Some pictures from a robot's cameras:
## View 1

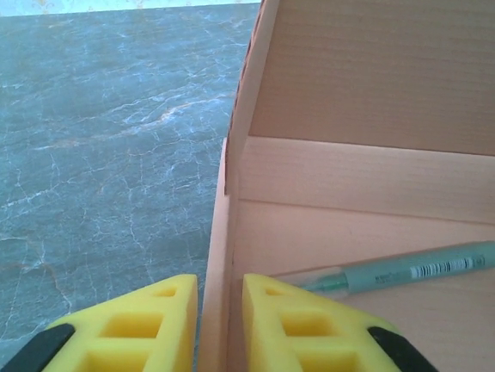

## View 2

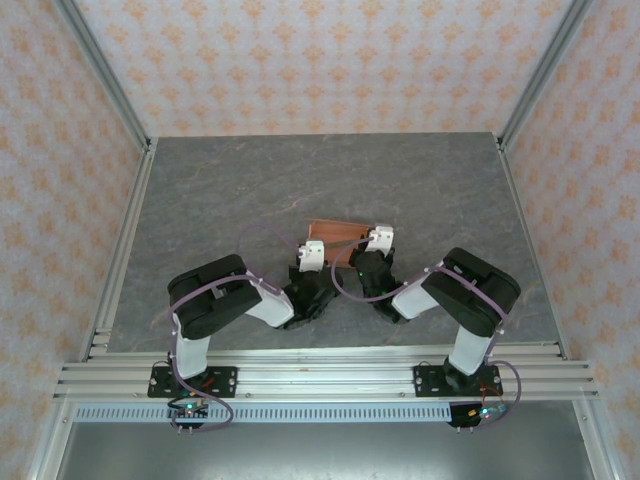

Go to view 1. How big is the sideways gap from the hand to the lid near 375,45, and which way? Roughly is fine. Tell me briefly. Approximately 49 mm to the right.
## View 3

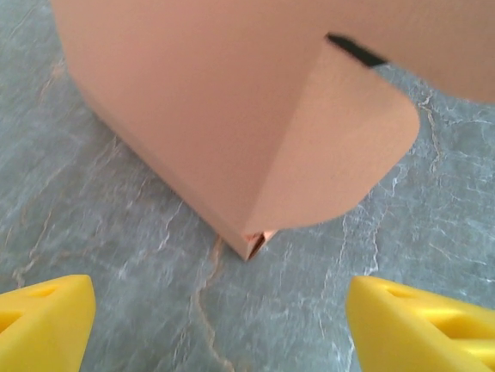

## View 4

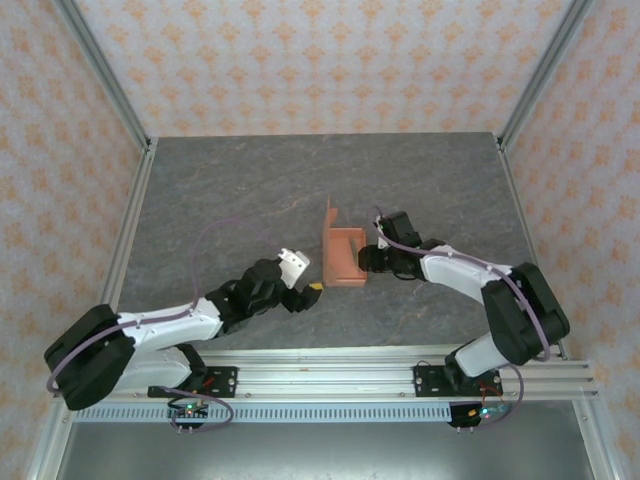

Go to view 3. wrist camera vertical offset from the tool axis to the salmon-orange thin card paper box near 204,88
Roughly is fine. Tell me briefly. Should be 46 mm up.
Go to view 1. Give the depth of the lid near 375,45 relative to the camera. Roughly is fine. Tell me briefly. I'd estimate 108 mm.
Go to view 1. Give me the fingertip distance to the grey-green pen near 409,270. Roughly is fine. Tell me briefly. 96 mm in a straight line.
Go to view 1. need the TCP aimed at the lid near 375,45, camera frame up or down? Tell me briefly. Looks like up.
